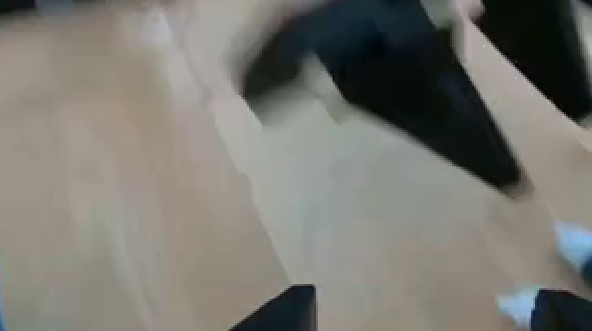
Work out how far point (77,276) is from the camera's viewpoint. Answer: About 32.3 centimetres.
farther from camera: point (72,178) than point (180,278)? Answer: Yes.
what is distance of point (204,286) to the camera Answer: About 30.8 centimetres.
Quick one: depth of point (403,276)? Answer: About 29.7 centimetres.
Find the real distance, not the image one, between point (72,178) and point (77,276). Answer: About 8.1 centimetres.
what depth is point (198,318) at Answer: About 29.4 centimetres.
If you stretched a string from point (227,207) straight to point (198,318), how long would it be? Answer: About 7.3 centimetres.
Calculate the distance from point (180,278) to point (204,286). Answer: About 1.3 centimetres.
